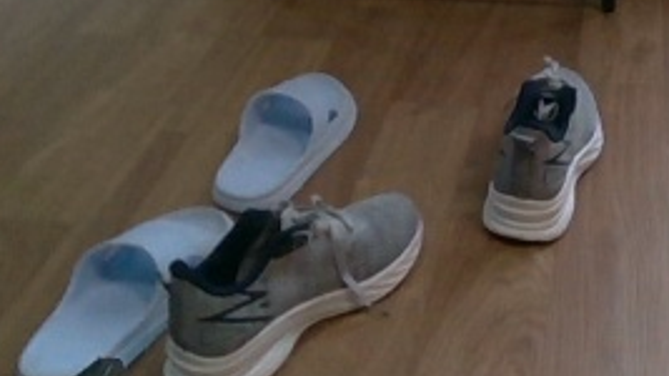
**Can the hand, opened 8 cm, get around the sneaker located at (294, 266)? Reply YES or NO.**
NO

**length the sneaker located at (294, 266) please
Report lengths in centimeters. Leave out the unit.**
26.0

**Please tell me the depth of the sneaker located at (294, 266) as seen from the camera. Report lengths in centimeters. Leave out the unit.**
83.2

